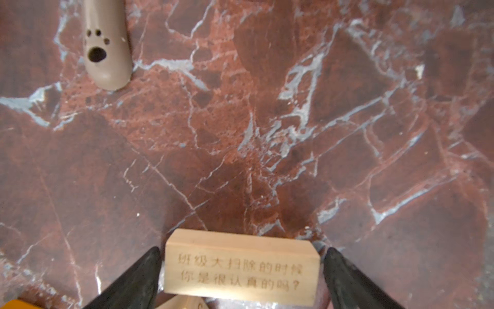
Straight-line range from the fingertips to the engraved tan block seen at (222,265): 1.4 centimeters.
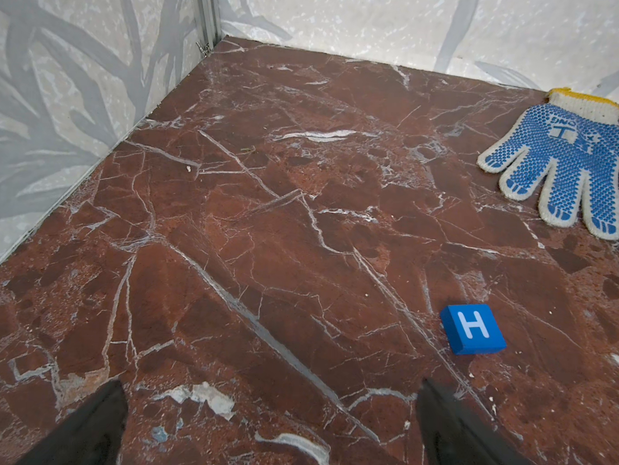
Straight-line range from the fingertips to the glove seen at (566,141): 43.3 centimeters.
